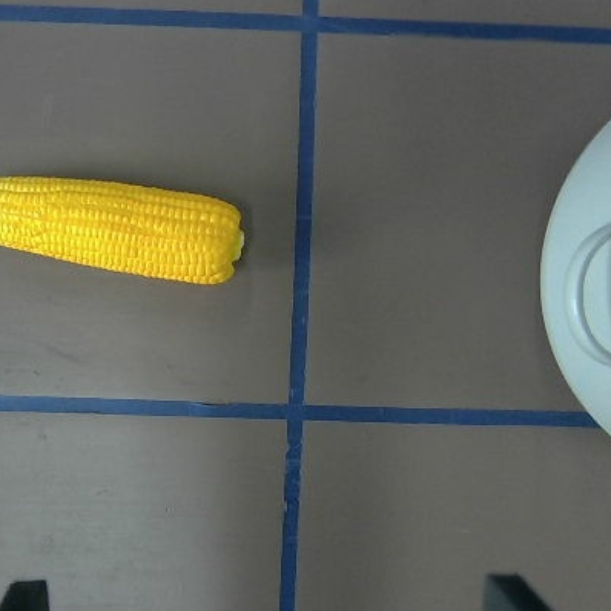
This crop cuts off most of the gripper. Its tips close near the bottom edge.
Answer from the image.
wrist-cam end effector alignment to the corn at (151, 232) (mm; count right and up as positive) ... (-42, 91)
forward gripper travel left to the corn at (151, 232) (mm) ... 242
